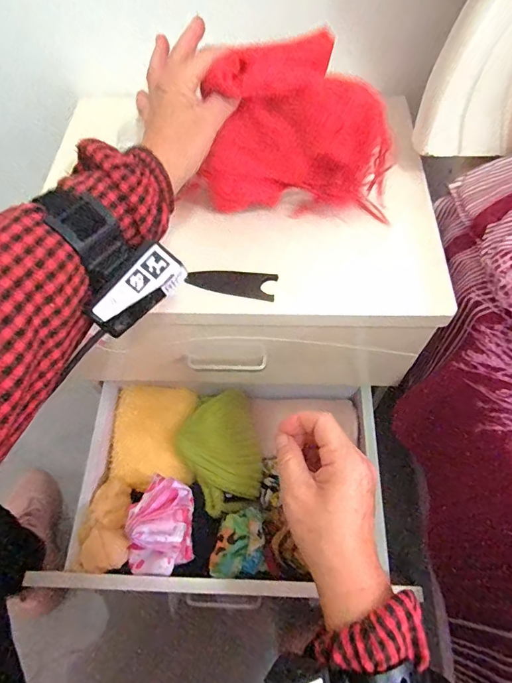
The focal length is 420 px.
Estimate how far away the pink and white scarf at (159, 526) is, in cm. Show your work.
Endpoints: (159, 476), (159, 575)
Actual size ≈ 12.5 cm
Apparent size = 575 - 476 = 99 px
Distance = focal length · actual size / apparent size = 420 · 12.5 / 99 = 53.0 cm
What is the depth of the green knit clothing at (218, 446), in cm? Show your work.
Endpoints: (203, 398), (253, 500)
Actual size ≈ 16.7 cm
Apparent size = √((253 - 203)² + (500 - 398)²) = 114 px
Distance = focal length · actual size / apparent size = 420 · 16.7 / 114 = 61.5 cm
